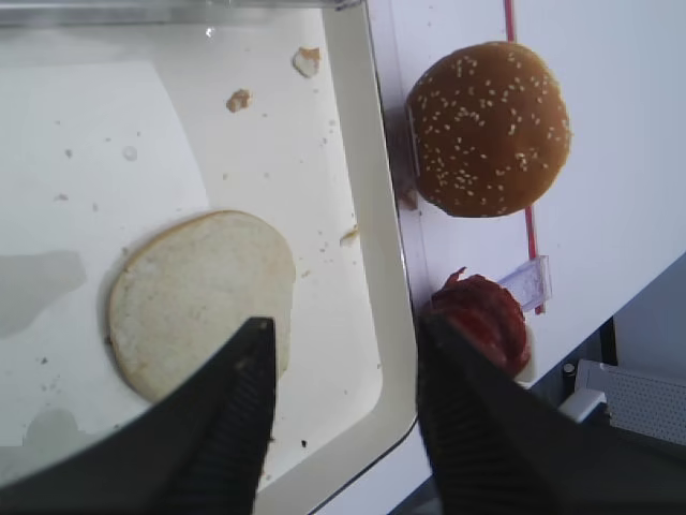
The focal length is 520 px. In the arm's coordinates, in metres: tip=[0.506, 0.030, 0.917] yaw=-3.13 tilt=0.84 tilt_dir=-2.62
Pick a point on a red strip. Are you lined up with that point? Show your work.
Red strip: at (532, 254)
Where the gripper would land if lowered straight down: (130, 305)
Gap right in the image: about 0.331 m
Gap up in the image: about 0.007 m
Image right, in the arm's axes = (cos(yaw), sin(yaw)) = (cos(-3.13), sin(-3.13)) = (-1.000, -0.012)
Image up, in the arm's axes = (-sin(yaw), cos(yaw)) = (0.012, -1.000)
Move = gap right * image right + gap up * image up = 0.331 * (-1.000, -0.012) + 0.007 * (0.012, -1.000) = (-0.331, -0.011) m
Goal = tip + move = (0.506, 0.030) + (-0.331, -0.011) = (0.175, 0.019) m
Length of the move = sqrt((-0.331)^2 + (-0.011)^2) = 0.331 m
Lined up (within 0.02 m)? 0.331 >= 0.02, so no
